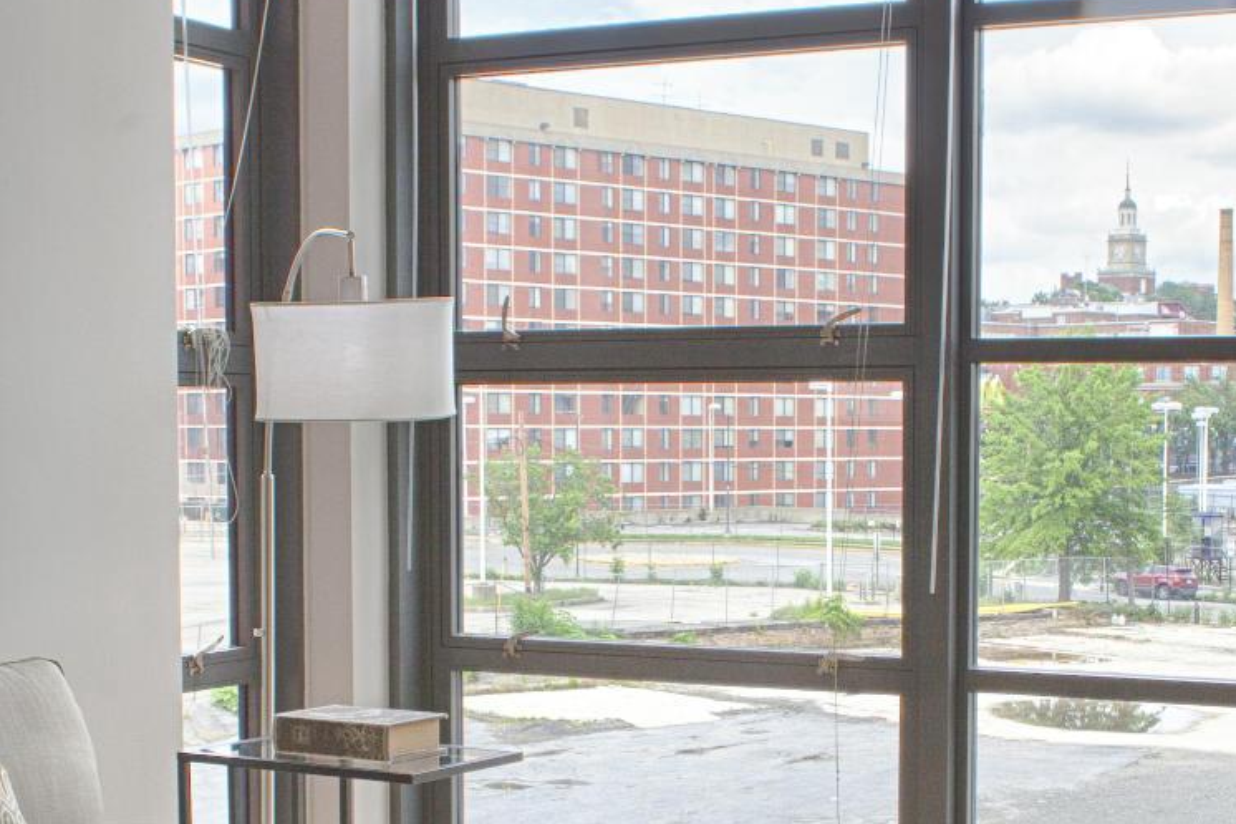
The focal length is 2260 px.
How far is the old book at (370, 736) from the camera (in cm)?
444.5
